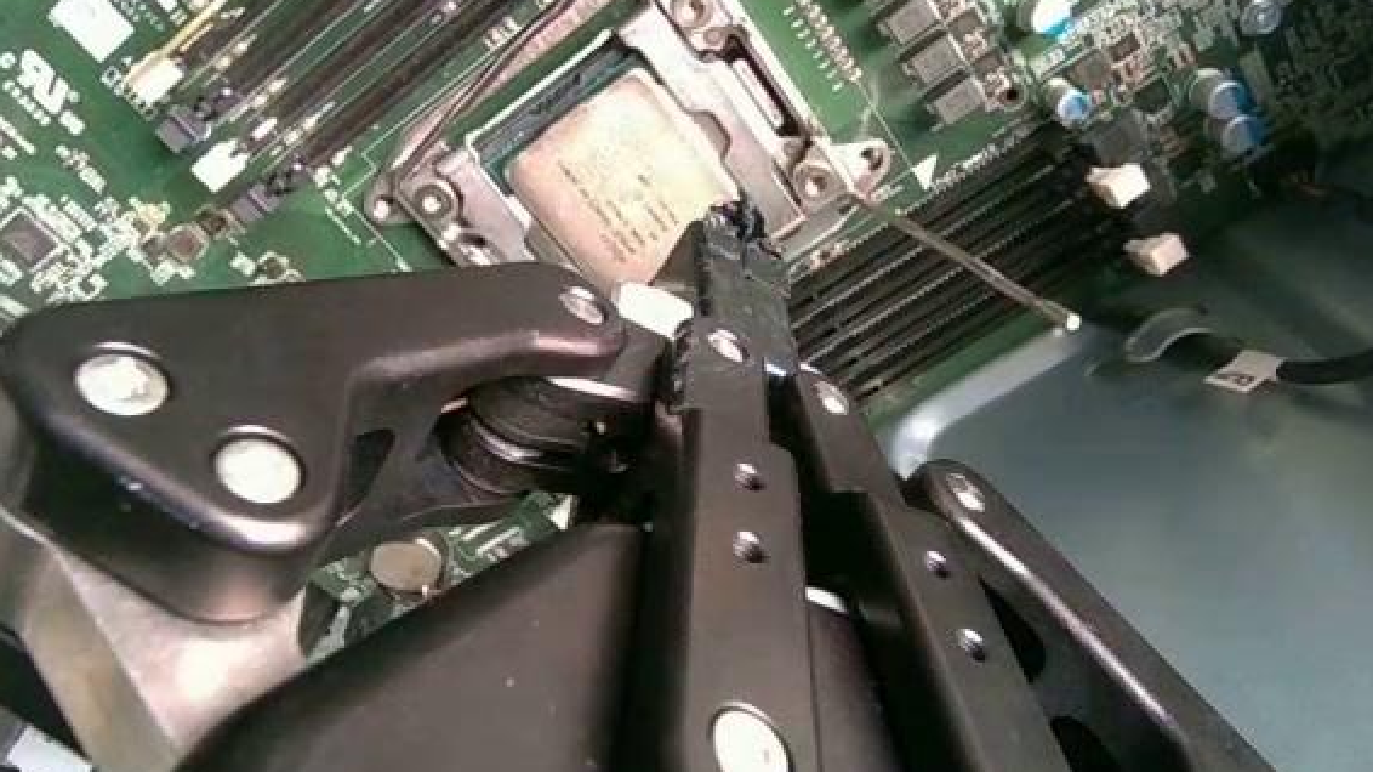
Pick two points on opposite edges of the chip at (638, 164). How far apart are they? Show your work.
Physical span: about 3.9 cm
Edge pixels: (558, 240), (689, 117)
Span in pixels = sqrt((689 - 558)^2 + (240 - 117)^2) = 180 px
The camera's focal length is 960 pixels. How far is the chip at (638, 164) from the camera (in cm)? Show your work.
Distance from the camera = focal length * physical span / span in pixels = 960 * 3.9 / 180 = 20.8 cm
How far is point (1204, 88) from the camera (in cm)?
20.1
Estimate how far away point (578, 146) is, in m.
0.204
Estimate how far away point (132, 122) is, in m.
0.209
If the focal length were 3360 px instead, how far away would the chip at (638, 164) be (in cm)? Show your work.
Distance from the camera = focal length * physical span / span in pixels = 3360 * 3.9 / 180 = 72.8 cm
